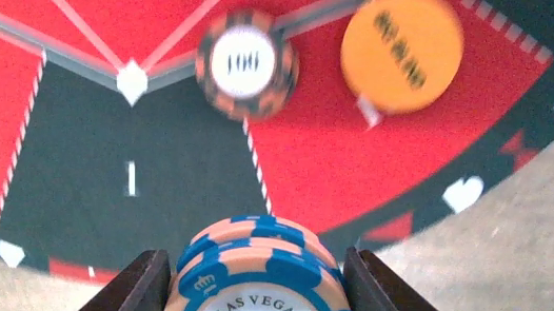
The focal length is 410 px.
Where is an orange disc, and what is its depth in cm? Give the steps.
Position in the image: (402, 41)
Endpoints: (353, 18), (452, 80)
Span in pixels = √((452 − 353)² + (80 − 18)²) = 117 px
True span ≈ 4.8 cm
Distance = focal length × true span / span in pixels = 410 × 4.8 / 117 = 16.8 cm
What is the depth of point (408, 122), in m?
0.18
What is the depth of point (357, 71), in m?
0.17
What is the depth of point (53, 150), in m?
0.20
